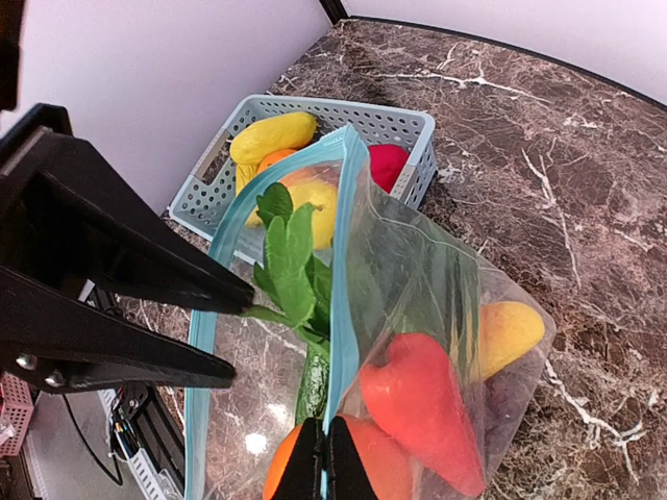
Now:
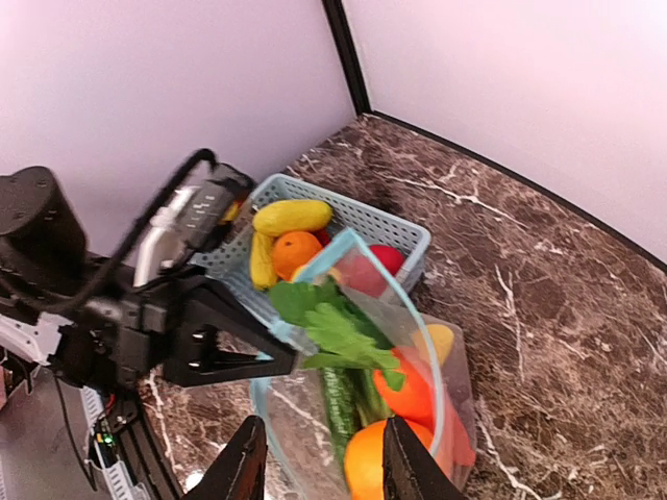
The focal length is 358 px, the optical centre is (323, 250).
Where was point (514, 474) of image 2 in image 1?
[584, 406]
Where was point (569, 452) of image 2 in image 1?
[646, 371]
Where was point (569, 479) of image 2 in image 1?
[650, 405]
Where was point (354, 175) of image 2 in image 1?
[339, 82]
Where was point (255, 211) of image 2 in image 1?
[231, 141]
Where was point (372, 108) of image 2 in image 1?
[348, 13]
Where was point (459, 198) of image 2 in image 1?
[462, 82]
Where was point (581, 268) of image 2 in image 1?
[622, 142]
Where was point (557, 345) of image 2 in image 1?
[612, 236]
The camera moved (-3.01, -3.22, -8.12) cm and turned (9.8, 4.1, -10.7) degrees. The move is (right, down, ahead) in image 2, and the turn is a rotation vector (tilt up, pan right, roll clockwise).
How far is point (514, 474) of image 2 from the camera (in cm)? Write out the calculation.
Match in image 1: (584, 406)
Lens distortion: too large to triangulate
Depth by eye ≈ 30.0 cm
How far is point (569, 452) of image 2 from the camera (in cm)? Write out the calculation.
Match in image 1: (646, 371)
Lens distortion: too large to triangulate
Depth by eye ≈ 29.0 cm
